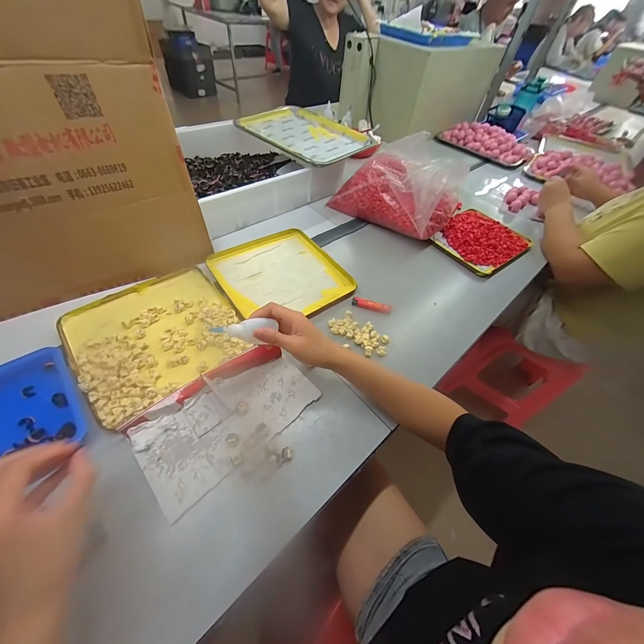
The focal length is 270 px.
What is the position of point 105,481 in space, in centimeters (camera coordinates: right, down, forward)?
(-25.5, 18.8, 32.4)

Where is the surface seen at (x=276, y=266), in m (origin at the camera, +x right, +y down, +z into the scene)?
(-0.100, -0.121, 0.599)

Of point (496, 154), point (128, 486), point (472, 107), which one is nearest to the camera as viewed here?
point (128, 486)

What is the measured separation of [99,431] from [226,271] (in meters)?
0.33

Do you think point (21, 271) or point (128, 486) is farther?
point (21, 271)

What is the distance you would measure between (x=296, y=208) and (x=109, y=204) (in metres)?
0.42

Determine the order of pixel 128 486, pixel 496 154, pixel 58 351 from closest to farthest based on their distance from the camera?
1. pixel 128 486
2. pixel 58 351
3. pixel 496 154

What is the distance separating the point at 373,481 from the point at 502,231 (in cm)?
70.0

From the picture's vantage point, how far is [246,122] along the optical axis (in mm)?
780

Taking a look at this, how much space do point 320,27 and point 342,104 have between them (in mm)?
508

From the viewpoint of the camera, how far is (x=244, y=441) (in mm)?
371

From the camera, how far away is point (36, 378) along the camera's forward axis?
1.399 ft

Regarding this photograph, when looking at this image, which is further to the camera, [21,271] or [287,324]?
[21,271]

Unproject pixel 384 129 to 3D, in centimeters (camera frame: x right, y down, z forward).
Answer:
(23.6, -73.5, 104.5)

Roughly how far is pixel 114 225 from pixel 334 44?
142.7cm

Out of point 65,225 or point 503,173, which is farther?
point 503,173

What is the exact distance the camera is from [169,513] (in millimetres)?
317

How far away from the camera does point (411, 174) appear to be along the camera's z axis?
60.0cm

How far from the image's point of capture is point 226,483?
13.51 inches

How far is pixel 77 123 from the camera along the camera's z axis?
0.38 m

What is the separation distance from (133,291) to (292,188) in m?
0.42

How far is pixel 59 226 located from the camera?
0.43 m

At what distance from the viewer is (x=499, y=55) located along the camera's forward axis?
111.2 cm
